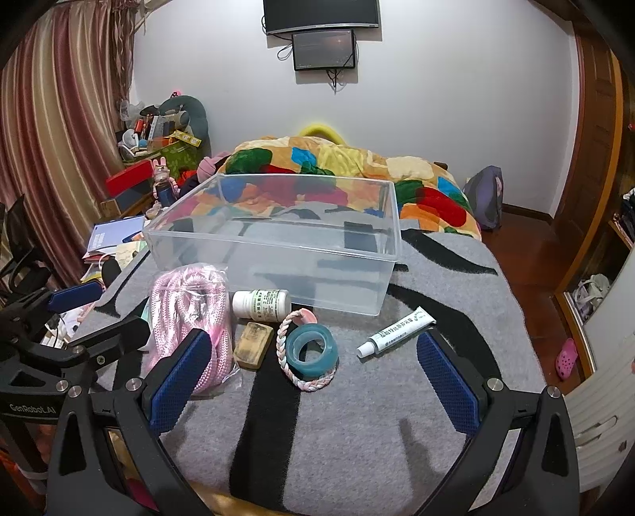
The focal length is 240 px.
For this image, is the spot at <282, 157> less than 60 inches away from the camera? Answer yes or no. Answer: Yes
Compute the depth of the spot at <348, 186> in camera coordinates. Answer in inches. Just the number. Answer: 11.8
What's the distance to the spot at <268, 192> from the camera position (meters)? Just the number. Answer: 0.332
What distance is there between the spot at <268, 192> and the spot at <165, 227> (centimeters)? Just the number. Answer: 15.0
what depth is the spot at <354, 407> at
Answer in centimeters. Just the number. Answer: 15.3
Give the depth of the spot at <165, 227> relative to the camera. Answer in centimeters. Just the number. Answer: 24.8
